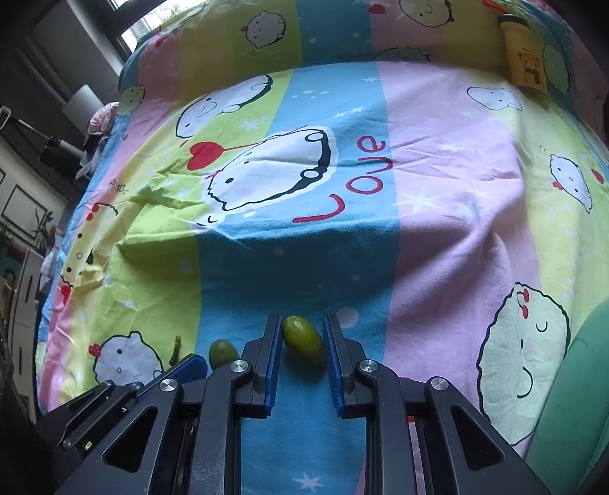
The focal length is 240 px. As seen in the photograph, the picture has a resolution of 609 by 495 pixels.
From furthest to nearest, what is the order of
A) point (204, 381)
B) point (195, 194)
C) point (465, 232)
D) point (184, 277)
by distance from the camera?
1. point (195, 194)
2. point (184, 277)
3. point (465, 232)
4. point (204, 381)

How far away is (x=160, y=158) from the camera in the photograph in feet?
0.880

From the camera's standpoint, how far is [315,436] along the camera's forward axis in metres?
0.096

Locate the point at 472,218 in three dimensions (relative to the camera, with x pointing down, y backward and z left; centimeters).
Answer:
(-1.6, -9.7, -8.4)

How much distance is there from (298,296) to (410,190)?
9.0 cm

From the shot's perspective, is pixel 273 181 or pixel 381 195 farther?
pixel 273 181

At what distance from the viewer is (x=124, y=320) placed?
145mm

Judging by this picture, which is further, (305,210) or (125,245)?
(125,245)

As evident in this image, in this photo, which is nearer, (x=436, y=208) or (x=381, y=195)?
(x=436, y=208)

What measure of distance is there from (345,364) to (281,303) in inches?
2.39

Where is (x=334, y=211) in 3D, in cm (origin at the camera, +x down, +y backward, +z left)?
(-1.9, -12.5, -1.6)

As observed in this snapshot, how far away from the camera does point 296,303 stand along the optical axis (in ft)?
0.420

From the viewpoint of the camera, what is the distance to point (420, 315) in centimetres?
10.2

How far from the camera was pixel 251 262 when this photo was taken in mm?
131

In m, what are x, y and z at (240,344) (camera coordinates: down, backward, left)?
(0.058, -0.130, 0.039)

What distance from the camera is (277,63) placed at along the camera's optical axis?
31.5 cm

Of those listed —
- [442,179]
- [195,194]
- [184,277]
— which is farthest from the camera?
[195,194]

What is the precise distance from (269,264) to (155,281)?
101mm

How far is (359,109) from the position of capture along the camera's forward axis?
187 millimetres

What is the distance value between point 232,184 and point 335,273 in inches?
3.98

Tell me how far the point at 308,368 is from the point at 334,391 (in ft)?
0.149

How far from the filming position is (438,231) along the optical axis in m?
0.102

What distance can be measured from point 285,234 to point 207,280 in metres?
0.063
